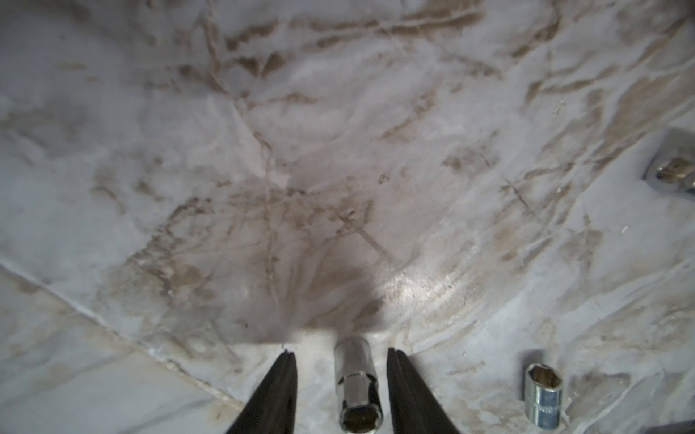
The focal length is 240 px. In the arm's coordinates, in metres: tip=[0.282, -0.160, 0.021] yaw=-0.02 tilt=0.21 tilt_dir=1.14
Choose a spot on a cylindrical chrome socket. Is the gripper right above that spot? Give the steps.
Cylindrical chrome socket: at (357, 384)
Going straight down, the gripper lands at: (344, 364)
Error right in the image: about 0.004 m
Error up in the image: about -0.001 m
Image right, in the arm's axes = (cos(yaw), sin(yaw)) = (cos(-0.02), sin(-0.02)) = (1.000, -0.020)
Image up, in the arm's axes = (-sin(yaw), cos(yaw)) = (0.020, 1.000)
Move = error right * image right + error up * image up = 0.004 * (1.000, -0.020) + (-0.001) * (0.020, 1.000) = (0.004, -0.001) m
Target = tip + move = (0.282, -0.160) + (0.004, -0.001) = (0.286, -0.161) m
Length of the move = sqrt(0.004^2 + (-0.001)^2) = 0.004 m
Lined up (within 0.02 m)? 0.004 < 0.02, so yes
